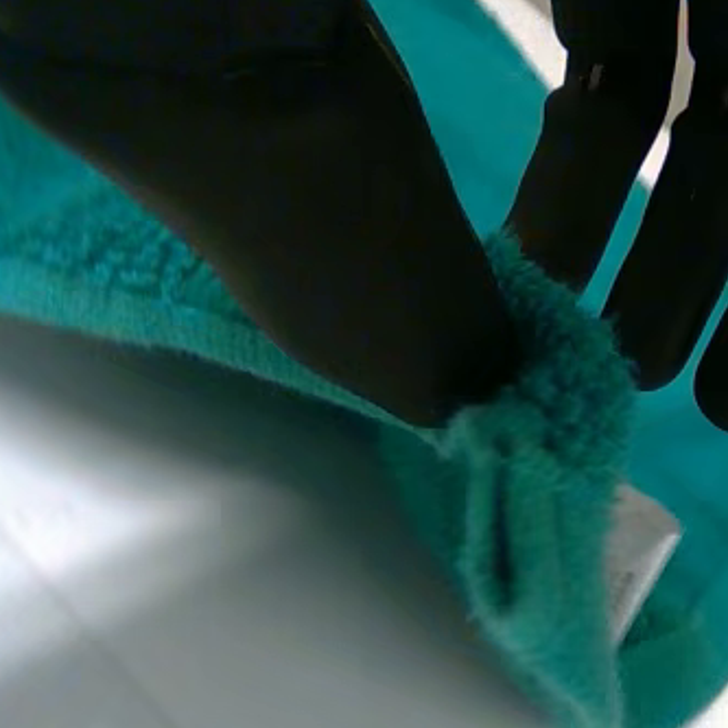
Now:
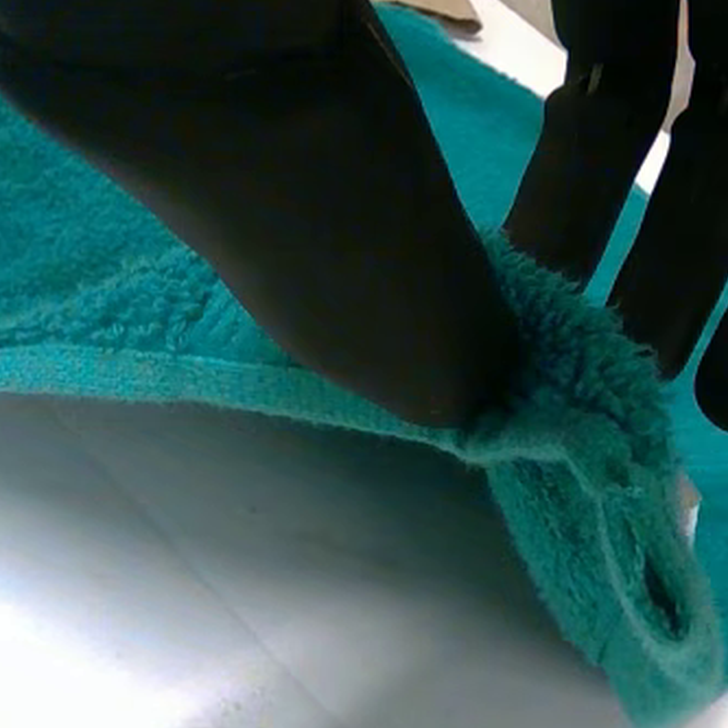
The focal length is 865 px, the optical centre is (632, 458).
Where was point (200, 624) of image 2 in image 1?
out of view
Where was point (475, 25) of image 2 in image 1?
out of view
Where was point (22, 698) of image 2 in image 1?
out of view
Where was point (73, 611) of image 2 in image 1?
out of view
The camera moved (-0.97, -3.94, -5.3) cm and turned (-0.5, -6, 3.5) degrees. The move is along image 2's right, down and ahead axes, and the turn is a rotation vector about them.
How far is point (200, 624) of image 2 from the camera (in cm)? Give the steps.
Match in image 1: out of view, so can't triangulate
Depth by eye ≈ 18.8 cm
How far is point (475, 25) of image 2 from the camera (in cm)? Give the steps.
Match in image 1: out of view, so can't triangulate
Depth by eye ≈ 59.7 cm
